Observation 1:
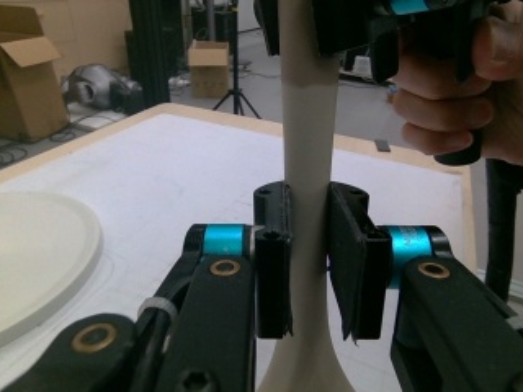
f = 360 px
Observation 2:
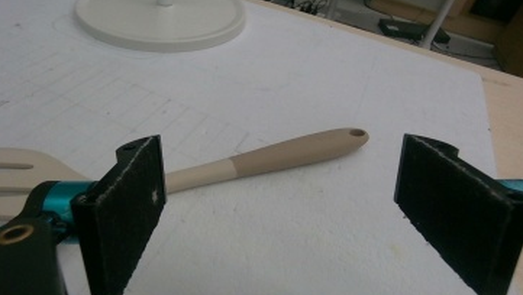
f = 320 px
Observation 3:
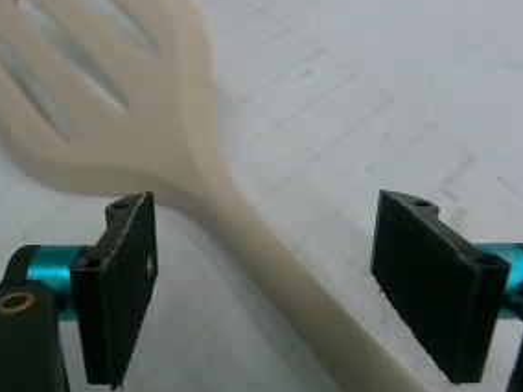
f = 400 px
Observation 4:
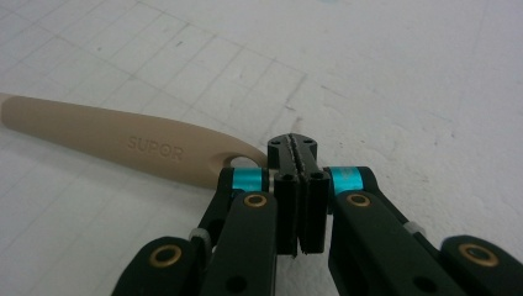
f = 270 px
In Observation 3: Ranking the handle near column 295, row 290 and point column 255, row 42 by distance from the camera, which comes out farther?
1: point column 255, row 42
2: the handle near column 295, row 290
1
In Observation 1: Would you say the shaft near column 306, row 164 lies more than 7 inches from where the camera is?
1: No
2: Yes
1
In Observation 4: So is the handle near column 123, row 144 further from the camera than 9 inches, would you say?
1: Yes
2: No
2
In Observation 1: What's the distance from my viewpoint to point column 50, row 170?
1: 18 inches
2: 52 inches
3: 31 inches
1
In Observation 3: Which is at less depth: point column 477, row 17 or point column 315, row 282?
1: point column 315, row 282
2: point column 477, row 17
1
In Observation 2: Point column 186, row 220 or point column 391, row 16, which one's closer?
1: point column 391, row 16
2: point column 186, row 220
2
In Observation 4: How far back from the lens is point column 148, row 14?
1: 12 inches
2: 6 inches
2
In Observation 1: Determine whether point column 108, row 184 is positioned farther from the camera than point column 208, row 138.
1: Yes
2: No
2
